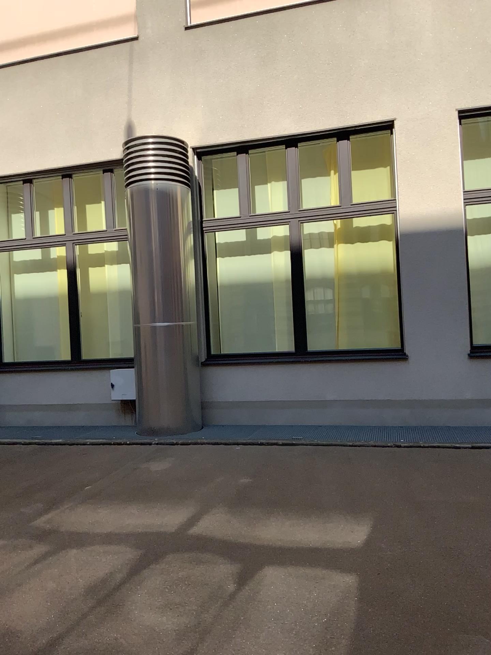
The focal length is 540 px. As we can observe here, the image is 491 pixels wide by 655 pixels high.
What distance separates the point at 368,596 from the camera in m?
2.70

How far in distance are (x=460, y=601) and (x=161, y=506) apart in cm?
223

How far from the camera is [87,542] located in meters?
3.52

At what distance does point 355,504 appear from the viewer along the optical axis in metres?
3.95

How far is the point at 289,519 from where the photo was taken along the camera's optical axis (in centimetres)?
373

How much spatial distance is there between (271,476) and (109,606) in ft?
7.27

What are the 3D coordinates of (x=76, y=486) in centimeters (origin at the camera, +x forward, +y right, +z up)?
(471, -147, -139)

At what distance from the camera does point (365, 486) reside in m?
4.33

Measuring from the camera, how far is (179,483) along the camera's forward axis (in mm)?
4625

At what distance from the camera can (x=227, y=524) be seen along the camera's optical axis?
12.1 feet

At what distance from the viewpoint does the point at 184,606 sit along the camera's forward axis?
2676 mm

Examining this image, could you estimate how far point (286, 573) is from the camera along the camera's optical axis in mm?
2969

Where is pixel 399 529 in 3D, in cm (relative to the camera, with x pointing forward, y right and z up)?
(347, 97, -130)

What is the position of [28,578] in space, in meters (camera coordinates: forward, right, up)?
(3.07, -1.23, -1.42)
